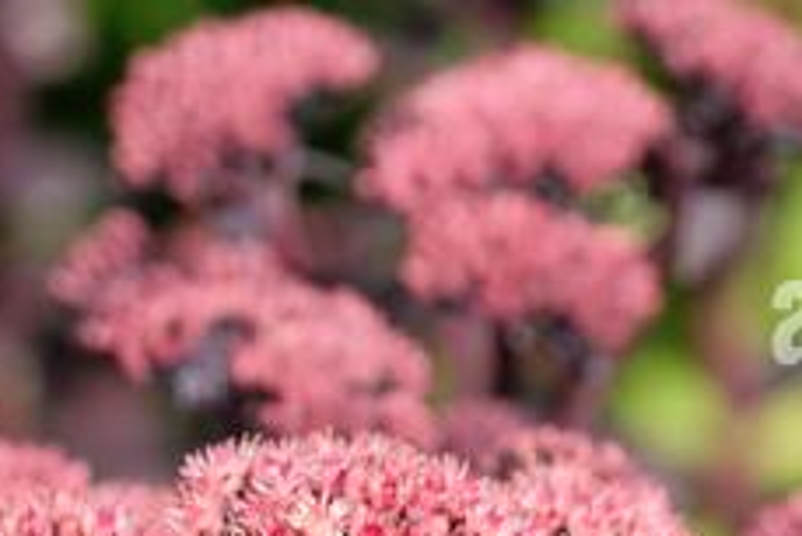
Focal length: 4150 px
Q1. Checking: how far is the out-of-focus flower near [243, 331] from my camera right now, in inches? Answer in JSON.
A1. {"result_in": 30.4}

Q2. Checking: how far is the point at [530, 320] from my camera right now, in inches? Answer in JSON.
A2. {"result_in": 31.6}

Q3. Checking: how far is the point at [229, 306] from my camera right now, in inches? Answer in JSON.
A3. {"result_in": 30.3}

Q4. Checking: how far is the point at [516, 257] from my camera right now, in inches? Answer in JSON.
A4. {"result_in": 31.2}

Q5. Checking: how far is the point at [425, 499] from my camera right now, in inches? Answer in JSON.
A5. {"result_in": 24.3}

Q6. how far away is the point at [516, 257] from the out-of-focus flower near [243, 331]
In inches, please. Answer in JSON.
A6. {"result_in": 2.3}

